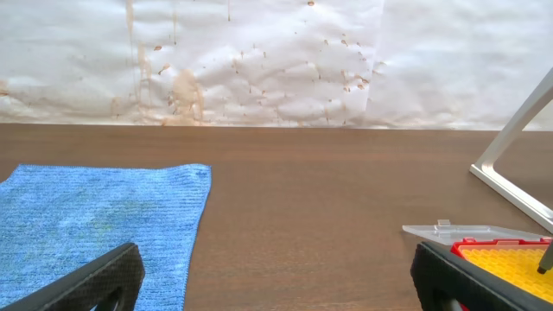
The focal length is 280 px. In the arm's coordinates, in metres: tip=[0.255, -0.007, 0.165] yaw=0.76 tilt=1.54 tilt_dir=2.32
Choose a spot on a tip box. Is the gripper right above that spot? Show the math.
Tip box: at (511, 258)
Spot straight below the gripper: below the picture
Offset right in the picture ≈ 0.227 m
Offset up in the picture ≈ 0.130 m
Picture right, in the arm's axes = (cos(yaw), sin(yaw)) = (cos(0.76), sin(0.76)) = (0.725, 0.689)
Picture up, in the arm's axes = (-sin(yaw), cos(yaw)) = (-0.689, 0.725)
Move = offset right × picture right + offset up × picture up = 0.227 × (0.725, 0.689) + 0.130 × (-0.689, 0.725) = (0.075, 0.251) m
New position = tip + move = (0.255, -0.007) + (0.075, 0.251) = (0.330, 0.244) m
Distance to move = √(0.075² + 0.251²) = 0.262 m
Lined up (within 0.02 m)? 0.262 ≥ 0.02, so no
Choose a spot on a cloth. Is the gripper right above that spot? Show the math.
Cloth: at (95, 219)
Spot straight below the gripper: below the picture
Offset right in the picture ≈ -0.216 m
Offset up in the picture ≈ 0.181 m
Picture right, in the arm's axes = (cos(yaw), sin(yaw)) = (cos(0.76), sin(0.76)) = (0.725, 0.689)
Picture up, in the arm's axes = (-sin(yaw), cos(yaw)) = (-0.689, 0.725)
Move = offset right × picture right + offset up × picture up = -0.216 × (0.725, 0.689) + 0.181 × (-0.689, 0.725) = (-0.281, -0.018) m
New position = tip + move = (0.255, -0.007) + (-0.281, -0.018) = (-0.026, -0.025) m
Distance to move = √((-0.281)² + (-0.018)²) = 0.282 m
Lined up (within 0.02 m)? 0.282 ≥ 0.02, so no
